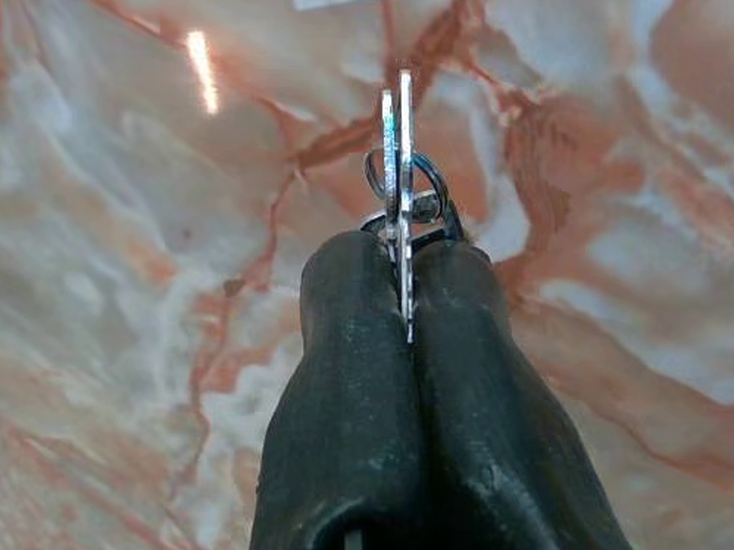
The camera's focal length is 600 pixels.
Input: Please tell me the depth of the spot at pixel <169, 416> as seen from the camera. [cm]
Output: 36.0 cm from the camera.
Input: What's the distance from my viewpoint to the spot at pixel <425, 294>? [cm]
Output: It's roughly 7.9 cm from the lens.
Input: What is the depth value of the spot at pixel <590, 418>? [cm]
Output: Looks like 25.4 cm.
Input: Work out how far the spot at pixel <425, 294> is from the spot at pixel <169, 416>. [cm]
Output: About 31.9 cm.
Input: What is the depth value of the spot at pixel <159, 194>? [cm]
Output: About 26.7 cm.
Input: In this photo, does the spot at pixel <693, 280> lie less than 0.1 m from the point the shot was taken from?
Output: no
